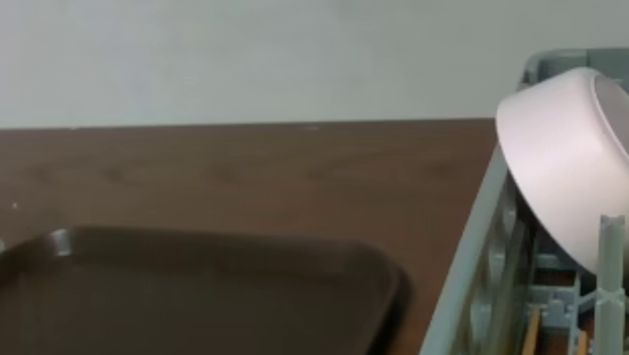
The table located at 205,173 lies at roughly 614 millimeters from the camera.
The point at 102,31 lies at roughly 706 millimeters from the camera.
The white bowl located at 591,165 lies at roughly 288 millimeters from the camera.
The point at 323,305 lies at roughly 404 millimeters from the camera.
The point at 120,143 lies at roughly 720 millimeters from the camera.
